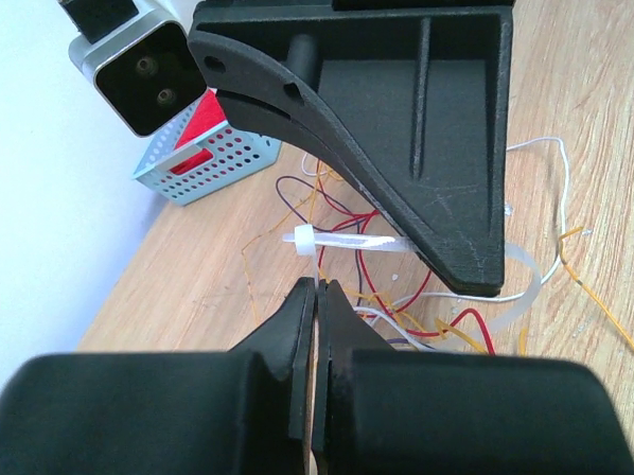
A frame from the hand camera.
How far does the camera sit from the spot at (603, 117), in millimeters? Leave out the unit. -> 271
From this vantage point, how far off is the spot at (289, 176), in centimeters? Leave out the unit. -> 47.4
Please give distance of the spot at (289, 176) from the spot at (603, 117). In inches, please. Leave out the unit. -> 11.8
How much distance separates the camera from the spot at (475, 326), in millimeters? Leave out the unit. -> 242
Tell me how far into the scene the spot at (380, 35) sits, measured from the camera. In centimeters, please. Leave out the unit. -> 12.3
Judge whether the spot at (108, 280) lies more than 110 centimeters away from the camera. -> No.
